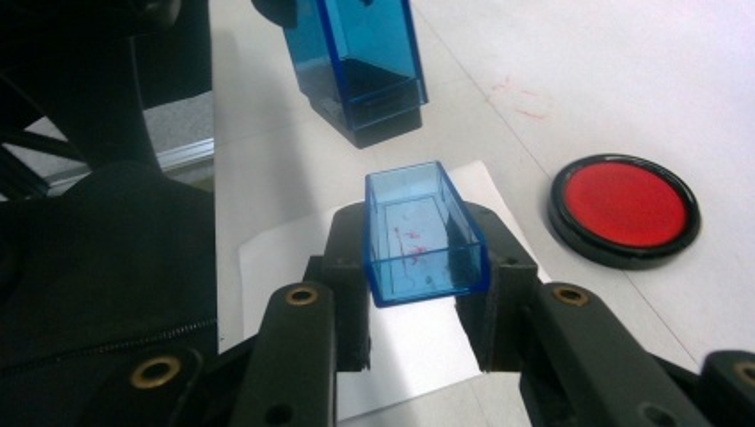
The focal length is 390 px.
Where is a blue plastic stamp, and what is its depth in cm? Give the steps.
Position in the image: (412, 271)
Edge pixels: (366, 242), (475, 223)
Span in the image = sqrt((475 - 366)**2 + (242 - 223)**2) = 111 px
Real span ~ 2.4 cm
Depth = focal length * real span / span in the image = 390 * 2.4 / 111 = 8.4 cm
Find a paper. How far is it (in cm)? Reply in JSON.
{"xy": [421, 356], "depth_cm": 17.3}
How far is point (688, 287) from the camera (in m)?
0.179
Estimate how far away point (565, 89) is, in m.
0.274
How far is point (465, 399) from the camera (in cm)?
16.2
